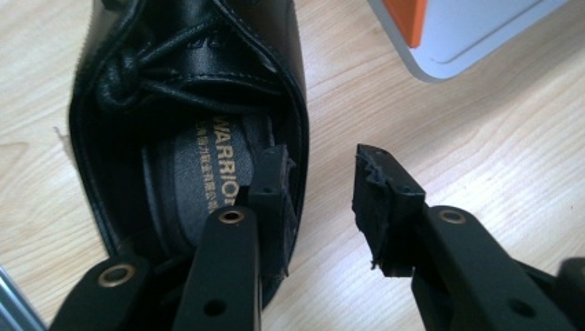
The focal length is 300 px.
Is it the case that the spot at (451, 202) is closer to the camera than the spot at (202, 156)? Answer in JSON.
Answer: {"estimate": false}
What's the depth to the black shoe located at (186, 138) (metres)? Answer in JSON.
Answer: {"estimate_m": 0.181}
how far away is the spot at (345, 275) from the camera in this shot
(Unit: metres) Answer in JSON.
Answer: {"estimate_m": 0.207}
If you measured straight from the spot at (551, 19) to the black shoe located at (186, 138) with a ruler, what would you get (metres)? Answer in JSON.
Answer: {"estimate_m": 0.267}
Depth reading at the spot at (392, 242) (metres)? Answer in JSON.
Answer: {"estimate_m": 0.082}
Could you tell me how far apart the spot at (202, 156) and the spot at (48, 288) really are (metres)? Answer in JSON.
Answer: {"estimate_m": 0.129}
